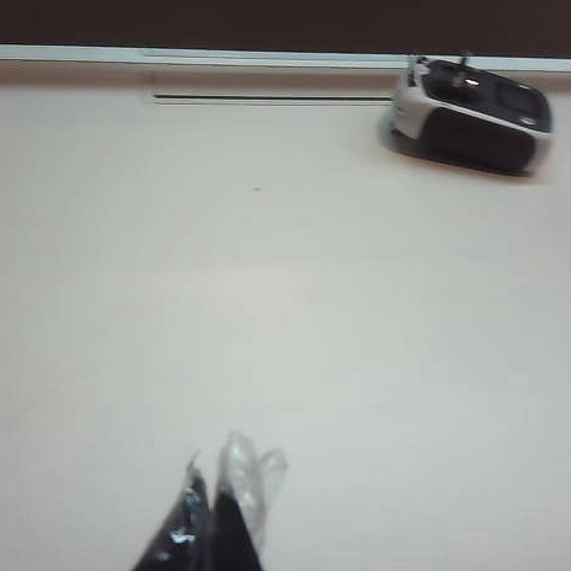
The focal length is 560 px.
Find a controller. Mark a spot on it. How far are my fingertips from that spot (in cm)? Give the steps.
Where the fingertips would meet: pixel (208, 501), depth ≈ 9.5 cm
Controller: pixel (469, 113), depth ≈ 50.6 cm
Ahead = object depth - fingertip depth = 50.6 - 9.5 = 41.1 cm
Right of the fingertips ≈ 19.6 cm
Down from the fingertips ≈ -18.5 cm
Total distance = √(ahead² + right² + down²) = √(41.1² + 19.6² + (-18.5)²) = 49.1 cm
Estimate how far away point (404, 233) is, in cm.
42.2
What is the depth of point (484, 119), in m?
0.503
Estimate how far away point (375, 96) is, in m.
0.683
